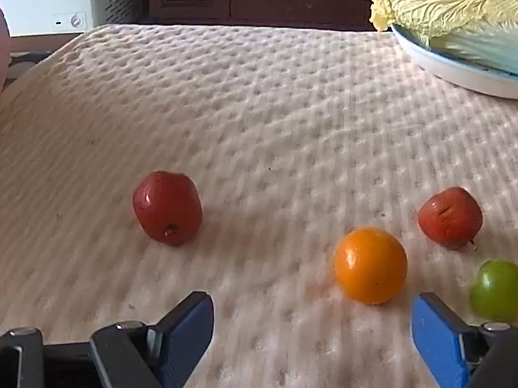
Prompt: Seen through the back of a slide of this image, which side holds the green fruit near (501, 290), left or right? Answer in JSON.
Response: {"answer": "left"}

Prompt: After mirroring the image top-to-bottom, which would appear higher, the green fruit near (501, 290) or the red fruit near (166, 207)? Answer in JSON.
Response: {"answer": "the green fruit"}

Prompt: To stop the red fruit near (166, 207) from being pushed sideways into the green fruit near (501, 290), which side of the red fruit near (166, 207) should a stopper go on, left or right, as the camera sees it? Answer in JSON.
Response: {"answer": "right"}

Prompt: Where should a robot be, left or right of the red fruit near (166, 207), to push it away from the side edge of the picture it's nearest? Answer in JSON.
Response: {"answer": "left"}

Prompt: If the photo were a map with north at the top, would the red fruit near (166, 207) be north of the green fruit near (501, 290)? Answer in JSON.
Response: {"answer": "yes"}

